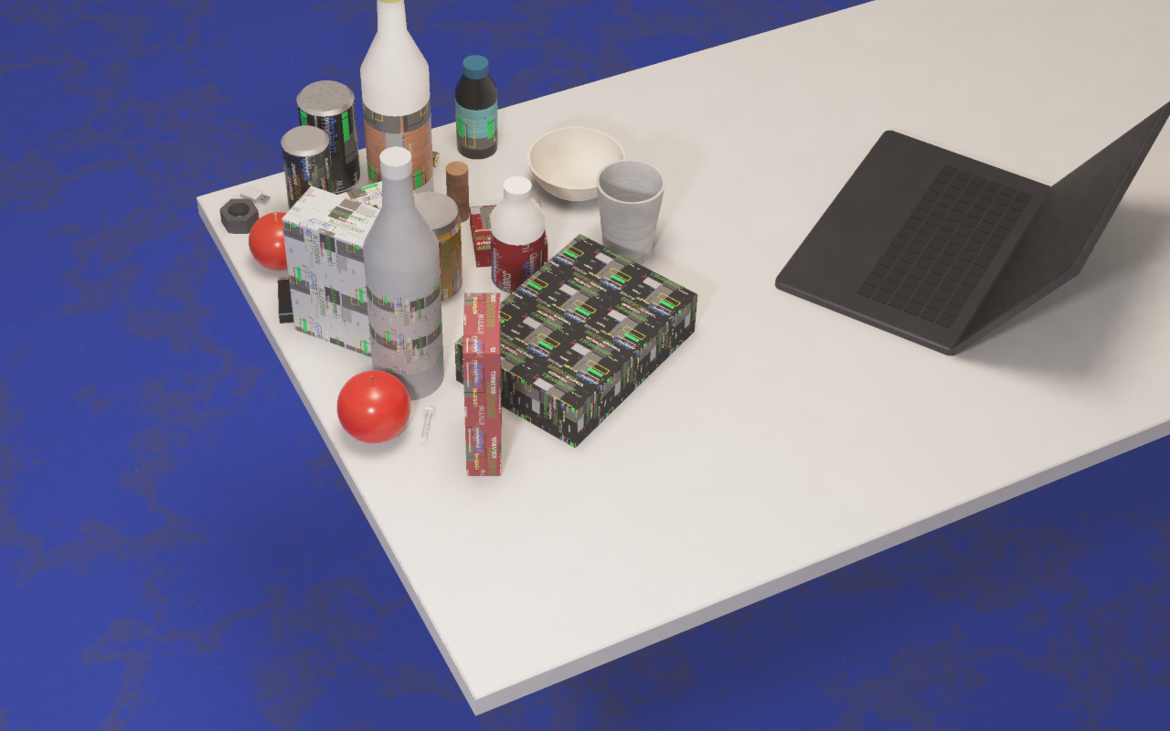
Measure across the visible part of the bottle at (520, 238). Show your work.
True size ~ 5.8 cm
Opposite edges: (491, 238), (544, 238)
Size in pixels = 544 - 491 = 53 px
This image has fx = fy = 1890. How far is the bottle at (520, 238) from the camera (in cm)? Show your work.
Distance = focal length * true size / size in pixels = 1890 * 5.8 / 53 = 206.8 cm
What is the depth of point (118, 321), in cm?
313.7
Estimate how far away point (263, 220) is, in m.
2.112
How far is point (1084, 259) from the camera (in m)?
1.922
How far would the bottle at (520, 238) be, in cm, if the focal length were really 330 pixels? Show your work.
Distance = focal length * true size / size in pixels = 330 * 5.8 / 53 = 36.1 cm
